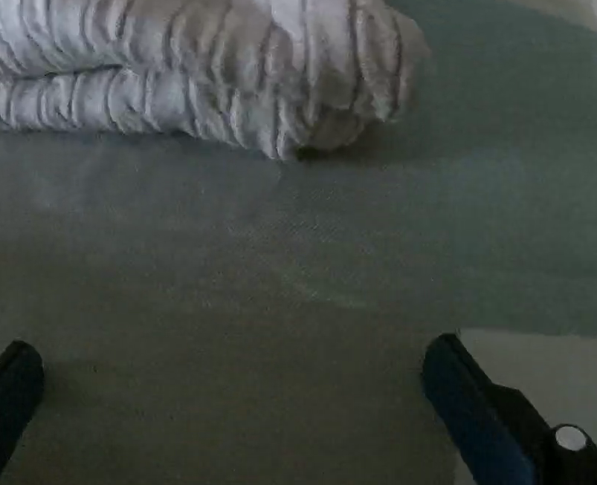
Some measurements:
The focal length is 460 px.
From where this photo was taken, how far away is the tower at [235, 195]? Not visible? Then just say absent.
absent
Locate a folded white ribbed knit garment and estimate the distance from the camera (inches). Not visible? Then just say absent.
[131, 20], 4.4 inches
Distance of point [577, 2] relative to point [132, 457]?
I'd say 13.7 inches.
